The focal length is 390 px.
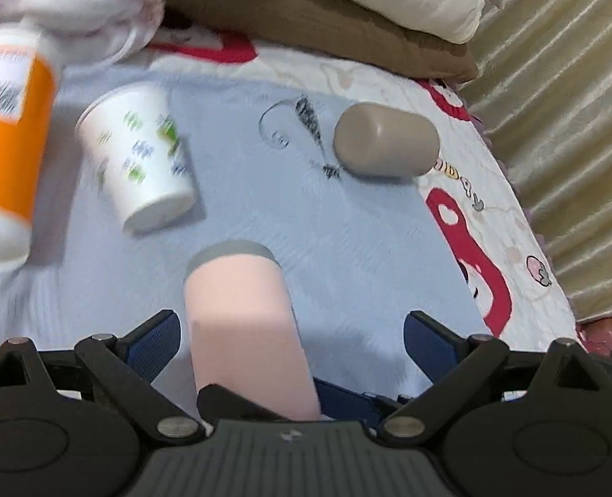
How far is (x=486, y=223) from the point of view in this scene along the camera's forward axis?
596mm

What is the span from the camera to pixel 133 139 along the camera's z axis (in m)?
0.212

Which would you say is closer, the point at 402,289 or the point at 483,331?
the point at 402,289

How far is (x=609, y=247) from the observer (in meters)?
0.701

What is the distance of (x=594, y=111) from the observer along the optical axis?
75.4 centimetres

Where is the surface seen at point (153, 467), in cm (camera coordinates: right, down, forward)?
(-2.3, 3.5, 5.0)

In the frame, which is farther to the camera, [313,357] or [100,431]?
[313,357]

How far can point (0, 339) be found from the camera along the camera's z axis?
0.164m

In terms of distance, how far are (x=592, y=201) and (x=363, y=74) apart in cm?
69.8

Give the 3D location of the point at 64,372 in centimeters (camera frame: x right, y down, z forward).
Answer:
(-6.2, 3.3, 8.2)

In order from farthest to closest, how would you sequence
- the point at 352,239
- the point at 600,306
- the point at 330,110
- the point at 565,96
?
the point at 565,96, the point at 600,306, the point at 330,110, the point at 352,239

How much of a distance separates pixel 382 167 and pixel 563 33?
37.24 inches

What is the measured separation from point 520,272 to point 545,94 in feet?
2.188

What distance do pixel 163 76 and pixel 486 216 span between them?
540mm

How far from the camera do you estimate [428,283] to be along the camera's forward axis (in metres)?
0.393

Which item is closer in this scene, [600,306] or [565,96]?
[600,306]

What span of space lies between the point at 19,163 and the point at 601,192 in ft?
3.569

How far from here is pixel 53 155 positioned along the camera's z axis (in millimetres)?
229

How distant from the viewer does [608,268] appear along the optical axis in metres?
0.707

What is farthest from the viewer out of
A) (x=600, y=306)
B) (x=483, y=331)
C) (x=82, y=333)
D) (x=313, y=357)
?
(x=600, y=306)

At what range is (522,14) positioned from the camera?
89.1 cm

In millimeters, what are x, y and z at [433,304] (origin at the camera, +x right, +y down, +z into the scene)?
(132, 58, 381)

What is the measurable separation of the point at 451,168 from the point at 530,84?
64.7 cm
